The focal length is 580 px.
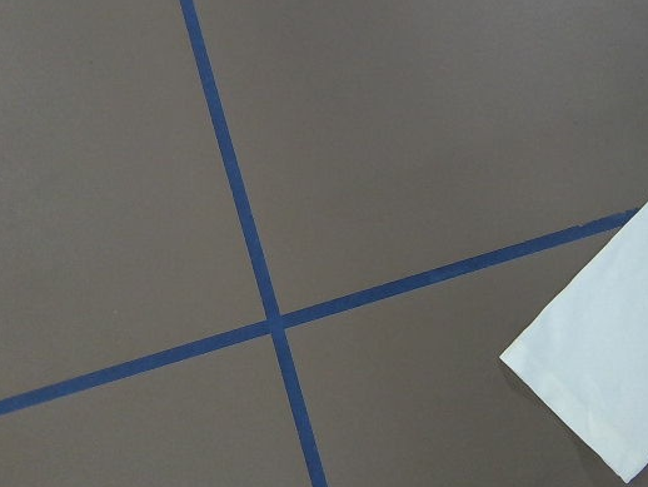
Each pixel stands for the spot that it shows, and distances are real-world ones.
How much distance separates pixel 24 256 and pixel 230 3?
24.3 centimetres

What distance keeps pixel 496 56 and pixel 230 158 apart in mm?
216

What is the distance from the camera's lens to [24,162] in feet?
1.441

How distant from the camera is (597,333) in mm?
404

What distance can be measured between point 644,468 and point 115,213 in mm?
413

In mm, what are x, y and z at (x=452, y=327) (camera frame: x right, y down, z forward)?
(91, 59, 409)

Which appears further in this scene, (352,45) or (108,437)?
(352,45)

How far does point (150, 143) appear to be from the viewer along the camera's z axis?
43.8 cm

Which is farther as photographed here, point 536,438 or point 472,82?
point 472,82

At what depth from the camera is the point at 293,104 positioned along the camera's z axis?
43.8cm

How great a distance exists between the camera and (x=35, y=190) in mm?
436

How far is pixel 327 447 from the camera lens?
40.1 centimetres

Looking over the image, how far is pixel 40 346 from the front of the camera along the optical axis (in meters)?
0.419

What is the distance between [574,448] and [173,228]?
321 mm

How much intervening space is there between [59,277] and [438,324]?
0.272m

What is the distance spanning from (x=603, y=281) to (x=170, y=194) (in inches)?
12.59

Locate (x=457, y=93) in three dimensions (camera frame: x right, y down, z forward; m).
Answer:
(0.101, -0.114, 0.435)

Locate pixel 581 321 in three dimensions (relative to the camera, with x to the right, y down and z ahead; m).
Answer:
(0.183, 0.055, 0.406)

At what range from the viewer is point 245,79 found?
443 millimetres

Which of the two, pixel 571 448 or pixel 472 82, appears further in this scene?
pixel 472 82

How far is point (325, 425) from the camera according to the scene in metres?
0.403
